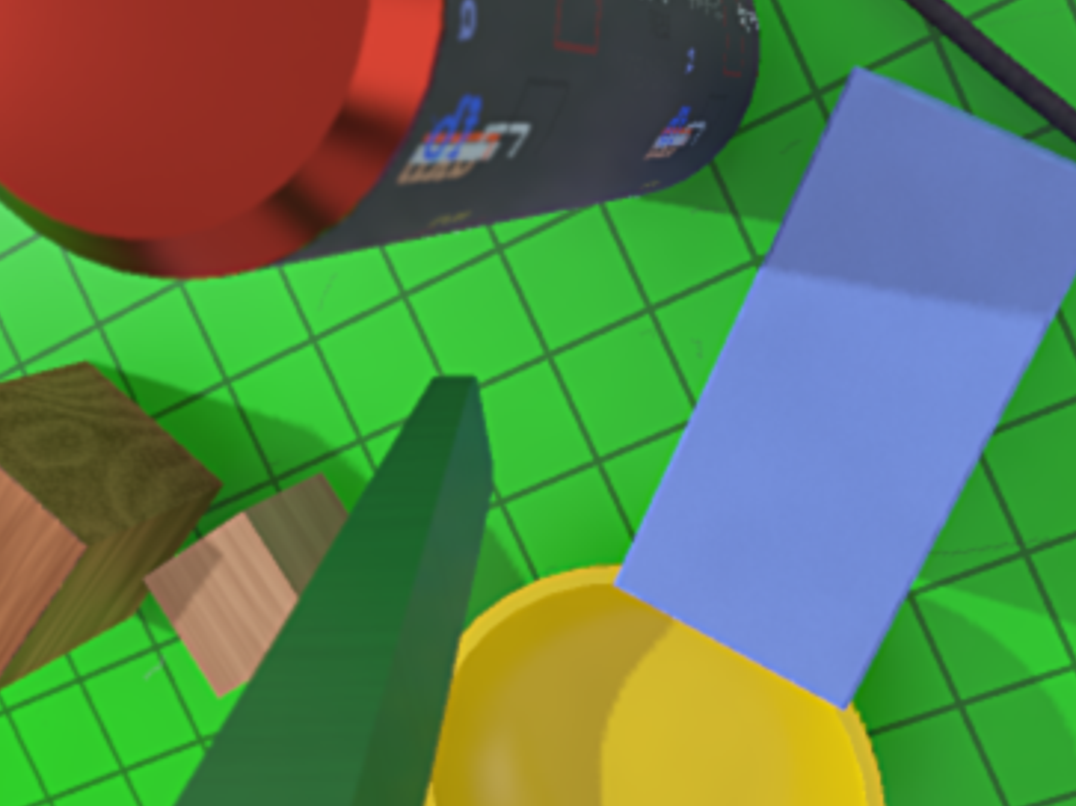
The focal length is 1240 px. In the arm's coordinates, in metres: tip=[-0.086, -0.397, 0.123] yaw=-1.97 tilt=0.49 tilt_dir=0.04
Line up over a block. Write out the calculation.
Block: pixel (861, 380)
Where the gripper would land: (867, 362)
Offset right in the image: about -0.001 m
Offset up in the image: about -0.003 m
Image right, in the arm's axes = (cos(yaw), sin(yaw)) = (cos(-1.97), sin(-1.97)) = (-0.389, -0.921)
Image up, in the arm's axes = (-sin(yaw), cos(yaw)) = (0.921, -0.389)
Move = offset right * image right + offset up * image up = -0.001 * (-0.389, -0.921) + (-0.003) * (0.921, -0.389) = (-0.002, 0.002) m
New position = tip + move = (-0.086, -0.397) + (-0.002, 0.002) = (-0.088, -0.395) m
Distance to move = sqrt((-0.002)^2 + 0.002^2) = 0.003 m
Lined up already (within 0.02 m)? 0.003 < 0.02, so yes
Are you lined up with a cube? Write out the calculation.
Cube: pixel (60, 517)
Where the gripper would land: (867, 362)
Offset right in the image: about -0.150 m
Offset up in the image: about -0.033 m
Image right, in the arm's axes = (cos(yaw), sin(yaw)) = (cos(-1.97), sin(-1.97)) = (-0.389, -0.921)
Image up, in the arm's axes = (-sin(yaw), cos(yaw)) = (0.921, -0.389)
Move = offset right * image right + offset up * image up = -0.150 * (-0.389, -0.921) + (-0.033) * (0.921, -0.389) = (0.028, 0.151) m
New position = tip + move = (-0.086, -0.397) + (0.028, 0.151) = (-0.058, -0.246) m
Distance to move = sqrt(0.028^2 + 0.151^2) = 0.154 m
Lined up (within 0.02 m)? 0.154 >= 0.02, so no
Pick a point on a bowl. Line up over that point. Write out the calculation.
Bowl: pixel (638, 748)
Where the gripper would land: (867, 362)
Offset right in the image: about -0.053 m
Offset up in the image: about -0.088 m
Image right, in the arm's axes = (cos(yaw), sin(yaw)) = (cos(-1.97), sin(-1.97)) = (-0.389, -0.921)
Image up, in the arm's axes = (-sin(yaw), cos(yaw)) = (0.921, -0.389)
Move = offset right * image right + offset up * image up = -0.053 * (-0.389, -0.921) + (-0.088) * (0.921, -0.389) = (-0.060, 0.083) m
New position = tip + move = (-0.086, -0.397) + (-0.060, 0.083) = (-0.146, -0.314) m
Distance to move = sqrt((-0.060)^2 + 0.083^2) = 0.102 m
Lined up already (within 0.02 m)? 0.102 >= 0.02, so no
